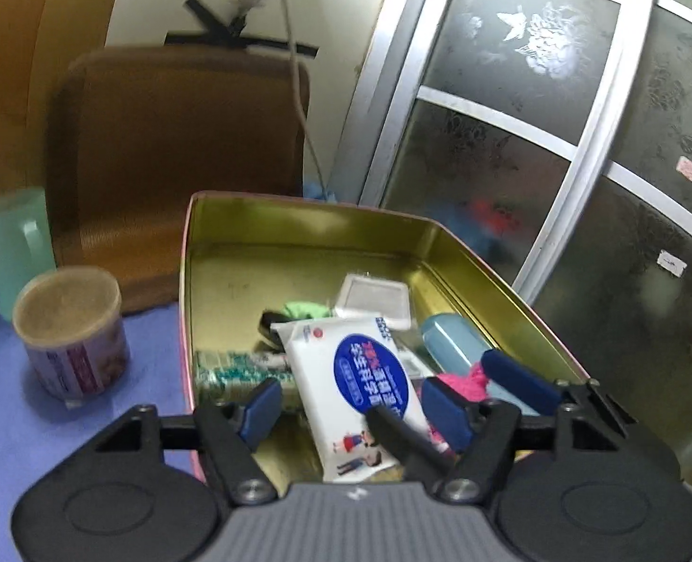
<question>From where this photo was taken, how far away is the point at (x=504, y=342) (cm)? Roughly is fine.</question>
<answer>33 cm</answer>
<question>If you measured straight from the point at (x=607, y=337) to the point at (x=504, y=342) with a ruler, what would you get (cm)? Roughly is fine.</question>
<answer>17 cm</answer>
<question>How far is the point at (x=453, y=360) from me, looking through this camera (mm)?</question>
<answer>270 mm</answer>
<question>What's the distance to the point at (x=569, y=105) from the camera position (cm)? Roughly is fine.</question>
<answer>35 cm</answer>
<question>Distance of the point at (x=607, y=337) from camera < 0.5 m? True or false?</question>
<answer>true</answer>
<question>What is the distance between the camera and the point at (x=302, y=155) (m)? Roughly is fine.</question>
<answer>0.52 m</answer>
